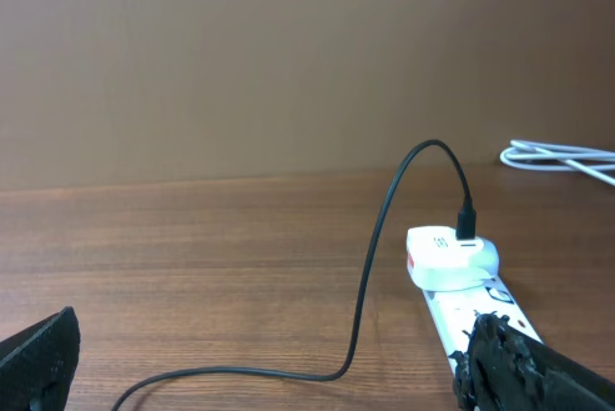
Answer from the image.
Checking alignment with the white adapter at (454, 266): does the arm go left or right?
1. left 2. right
2
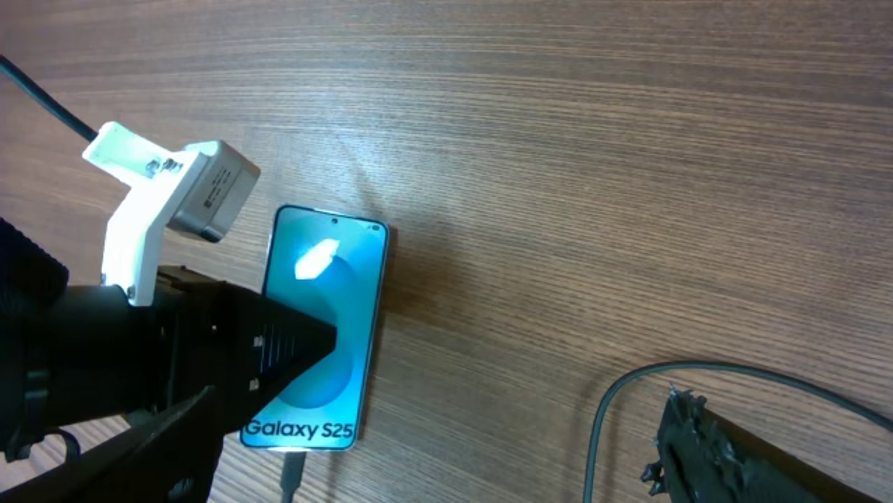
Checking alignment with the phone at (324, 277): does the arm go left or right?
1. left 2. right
1
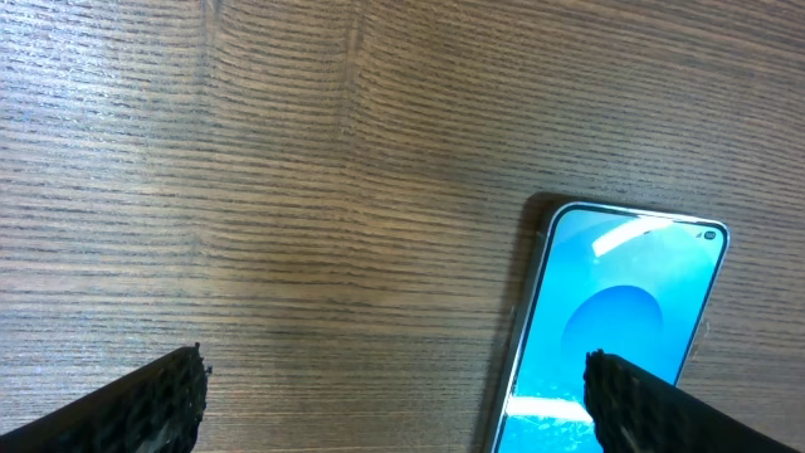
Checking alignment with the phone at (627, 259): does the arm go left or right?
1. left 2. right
2
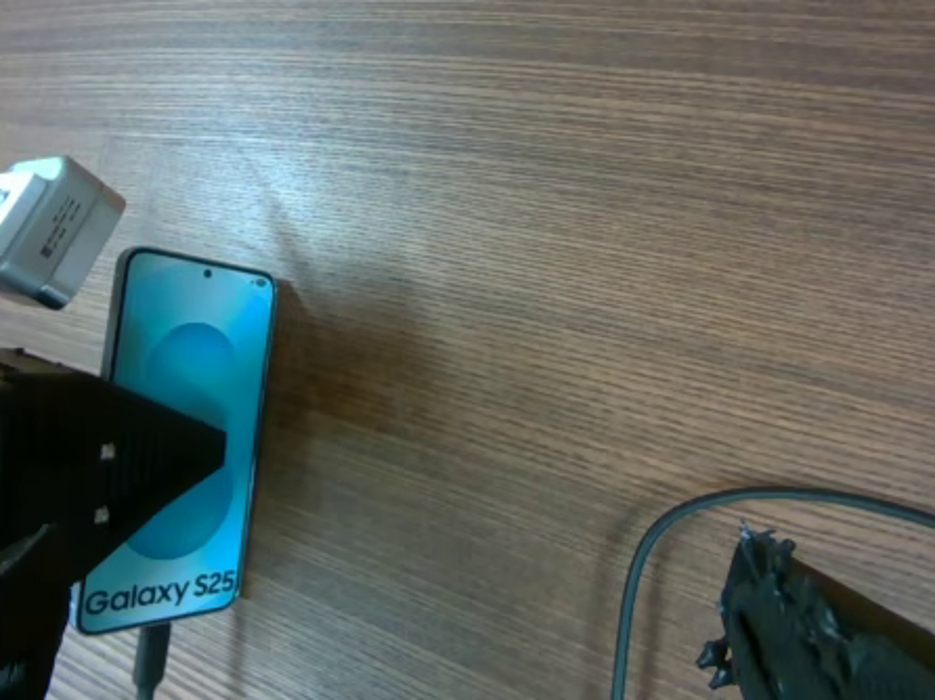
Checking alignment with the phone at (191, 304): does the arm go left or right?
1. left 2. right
1
